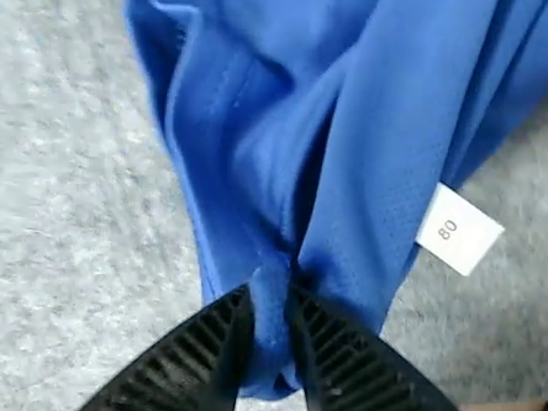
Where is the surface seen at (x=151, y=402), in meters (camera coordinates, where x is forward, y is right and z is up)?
(0.091, -0.020, -0.032)

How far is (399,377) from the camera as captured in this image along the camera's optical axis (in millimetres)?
95

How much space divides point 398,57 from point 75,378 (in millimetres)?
154

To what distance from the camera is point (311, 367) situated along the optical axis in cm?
10.2

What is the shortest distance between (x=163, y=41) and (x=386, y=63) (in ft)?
0.21

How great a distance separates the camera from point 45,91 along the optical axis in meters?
0.17

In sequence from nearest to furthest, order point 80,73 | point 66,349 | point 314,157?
point 314,157 → point 80,73 → point 66,349

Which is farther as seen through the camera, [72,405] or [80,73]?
[72,405]

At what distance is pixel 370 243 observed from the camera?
13.3cm

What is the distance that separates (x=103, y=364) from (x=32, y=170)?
7.0cm

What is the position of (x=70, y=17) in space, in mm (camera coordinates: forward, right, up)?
(168, -59, 55)

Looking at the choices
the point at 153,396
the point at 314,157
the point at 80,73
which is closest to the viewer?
the point at 153,396

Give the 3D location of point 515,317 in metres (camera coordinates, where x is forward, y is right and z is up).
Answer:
(0.168, 0.073, -0.034)

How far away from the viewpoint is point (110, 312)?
19.1 cm

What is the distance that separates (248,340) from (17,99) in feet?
0.36

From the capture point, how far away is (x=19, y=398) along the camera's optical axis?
0.21m

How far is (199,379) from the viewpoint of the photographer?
0.10 meters

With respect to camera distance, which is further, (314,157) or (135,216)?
(135,216)

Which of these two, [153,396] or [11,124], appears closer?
[153,396]

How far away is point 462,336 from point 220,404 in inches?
3.85

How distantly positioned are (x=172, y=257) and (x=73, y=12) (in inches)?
3.10

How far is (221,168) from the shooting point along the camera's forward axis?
0.15m

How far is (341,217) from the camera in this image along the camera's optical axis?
13.2cm
